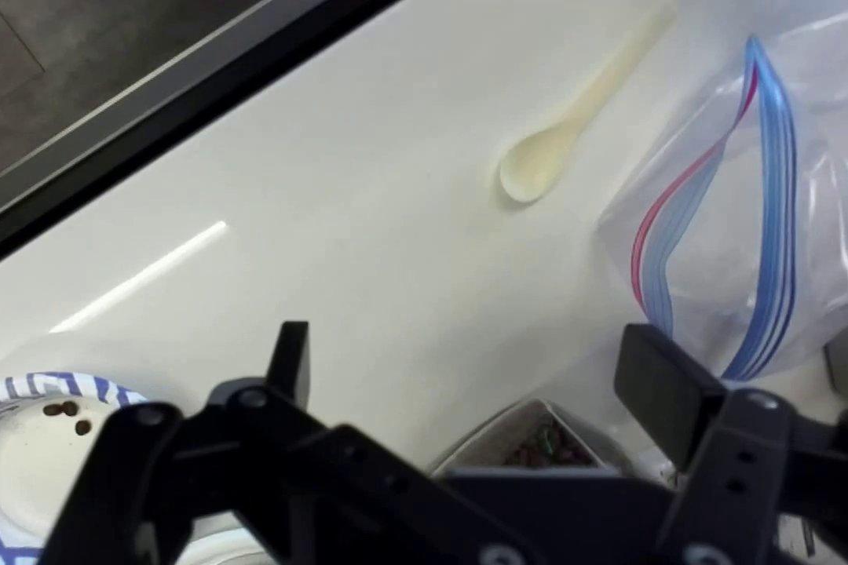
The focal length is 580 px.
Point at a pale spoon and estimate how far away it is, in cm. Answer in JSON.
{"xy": [572, 125], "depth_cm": 34.1}
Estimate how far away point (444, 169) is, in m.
0.34
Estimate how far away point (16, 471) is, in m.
0.35
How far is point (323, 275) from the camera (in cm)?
35.2
